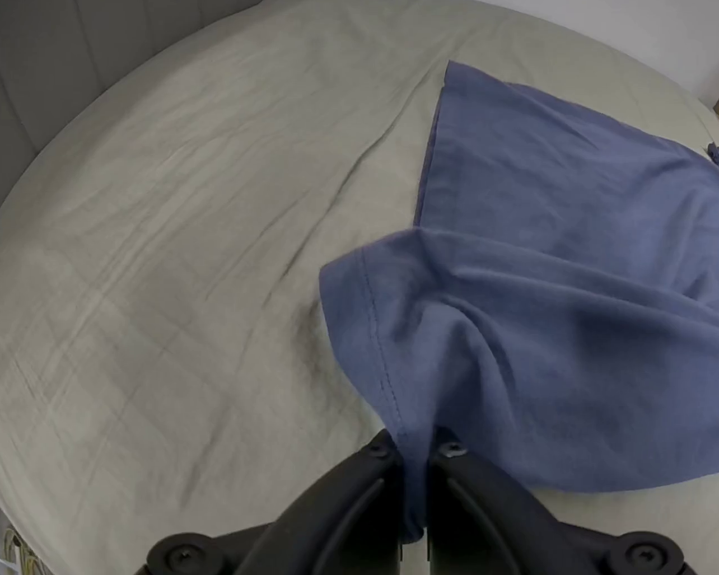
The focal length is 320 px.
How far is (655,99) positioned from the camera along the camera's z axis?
1.113 ft

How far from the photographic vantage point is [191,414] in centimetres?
12.5

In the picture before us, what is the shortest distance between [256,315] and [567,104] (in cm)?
34.8

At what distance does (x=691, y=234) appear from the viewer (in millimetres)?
149

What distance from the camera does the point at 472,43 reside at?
35.0cm

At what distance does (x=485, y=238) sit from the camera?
0.16m

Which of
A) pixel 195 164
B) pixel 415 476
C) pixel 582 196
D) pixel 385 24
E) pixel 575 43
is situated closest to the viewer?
pixel 415 476

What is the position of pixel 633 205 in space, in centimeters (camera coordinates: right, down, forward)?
(20.2, -6.6, 17.4)

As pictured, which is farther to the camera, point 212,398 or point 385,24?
point 385,24

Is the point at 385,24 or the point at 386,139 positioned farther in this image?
the point at 385,24

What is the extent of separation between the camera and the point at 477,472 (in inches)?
2.75

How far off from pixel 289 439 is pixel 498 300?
111mm

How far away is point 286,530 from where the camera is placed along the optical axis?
0.06 metres

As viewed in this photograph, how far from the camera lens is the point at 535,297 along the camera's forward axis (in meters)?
0.13

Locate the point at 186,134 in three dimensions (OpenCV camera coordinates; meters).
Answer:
(-0.158, -0.133, 0.239)

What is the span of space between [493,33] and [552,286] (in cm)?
52.1

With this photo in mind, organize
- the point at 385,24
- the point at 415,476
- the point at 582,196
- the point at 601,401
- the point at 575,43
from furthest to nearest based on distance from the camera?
the point at 575,43, the point at 385,24, the point at 582,196, the point at 601,401, the point at 415,476

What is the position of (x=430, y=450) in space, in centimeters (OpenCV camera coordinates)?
(2.0, 5.0, 8.6)

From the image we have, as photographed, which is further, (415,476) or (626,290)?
(626,290)

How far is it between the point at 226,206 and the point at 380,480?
0.572ft

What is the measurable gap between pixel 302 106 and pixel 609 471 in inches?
12.63

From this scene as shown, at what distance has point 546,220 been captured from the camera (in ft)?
0.55

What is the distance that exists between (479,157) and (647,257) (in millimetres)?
136
